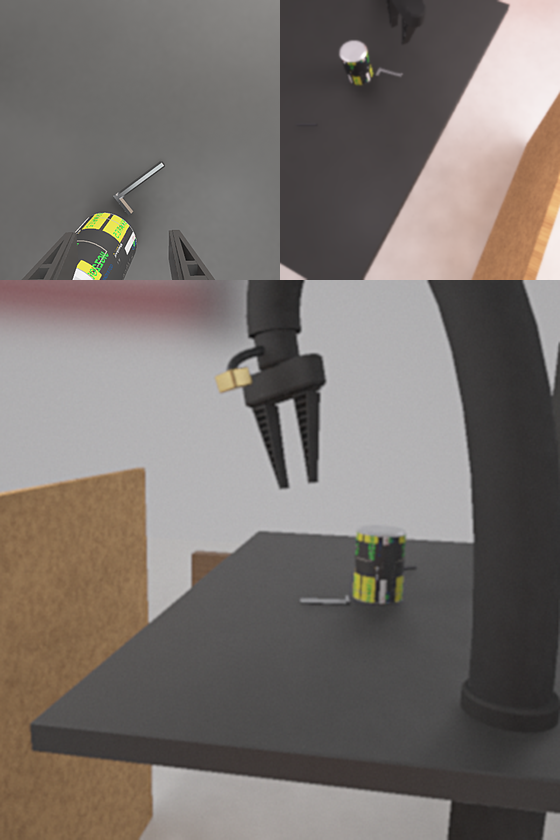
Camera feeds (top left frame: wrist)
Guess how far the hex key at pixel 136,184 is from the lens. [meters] 0.322 m.
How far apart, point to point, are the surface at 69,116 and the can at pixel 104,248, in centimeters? 15.2 cm.
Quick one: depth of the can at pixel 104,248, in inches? 11.0 in.
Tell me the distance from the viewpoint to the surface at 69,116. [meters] 0.333 m.
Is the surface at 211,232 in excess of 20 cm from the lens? Yes.
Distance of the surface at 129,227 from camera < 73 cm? Yes.
